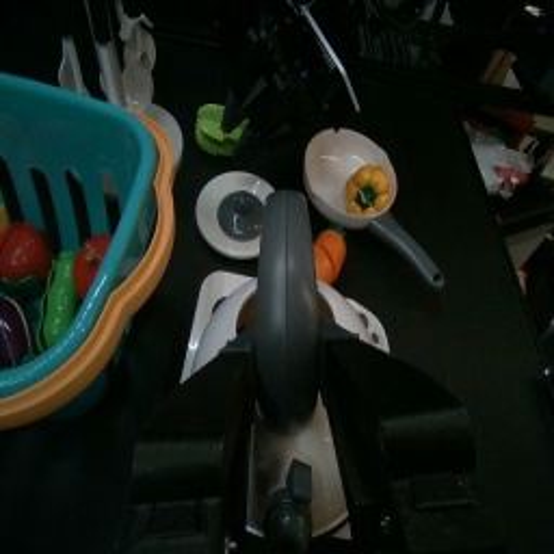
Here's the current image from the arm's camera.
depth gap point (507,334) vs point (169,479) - 0.312 m.
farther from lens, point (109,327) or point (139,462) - Point (109,327).
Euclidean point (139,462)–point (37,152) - 0.290 m.
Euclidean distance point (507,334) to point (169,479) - 0.421 m.
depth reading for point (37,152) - 0.278 m.
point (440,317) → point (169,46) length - 0.503 m.
